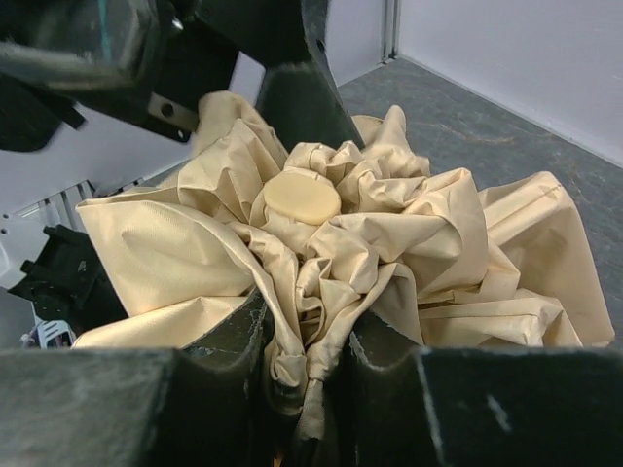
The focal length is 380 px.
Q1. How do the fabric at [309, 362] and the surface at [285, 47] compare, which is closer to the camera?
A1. The nearer one is the fabric at [309, 362].

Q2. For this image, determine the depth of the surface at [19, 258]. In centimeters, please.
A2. Roughly 38 cm from the viewpoint.

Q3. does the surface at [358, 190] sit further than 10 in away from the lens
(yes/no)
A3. no

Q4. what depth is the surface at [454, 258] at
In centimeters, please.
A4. The camera is 11 cm from the surface at [454, 258].

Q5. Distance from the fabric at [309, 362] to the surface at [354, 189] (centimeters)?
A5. Roughly 6 cm in a straight line.

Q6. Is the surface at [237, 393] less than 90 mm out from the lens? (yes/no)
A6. yes

